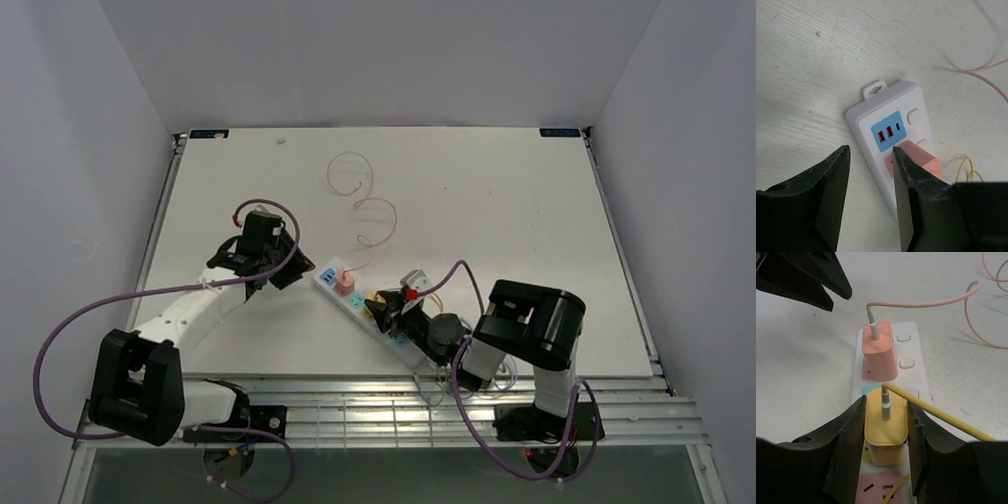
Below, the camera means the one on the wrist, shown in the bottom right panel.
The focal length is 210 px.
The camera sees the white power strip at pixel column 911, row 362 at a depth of 23.2 cm.
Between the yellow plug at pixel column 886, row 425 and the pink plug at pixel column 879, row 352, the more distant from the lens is the pink plug.
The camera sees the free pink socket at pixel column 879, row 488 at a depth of 16.7 cm.
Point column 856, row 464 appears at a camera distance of 11.3 cm.
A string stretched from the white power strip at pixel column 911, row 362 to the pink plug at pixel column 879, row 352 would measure 5.5 cm.
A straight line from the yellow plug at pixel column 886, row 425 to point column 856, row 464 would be 3.0 cm long.
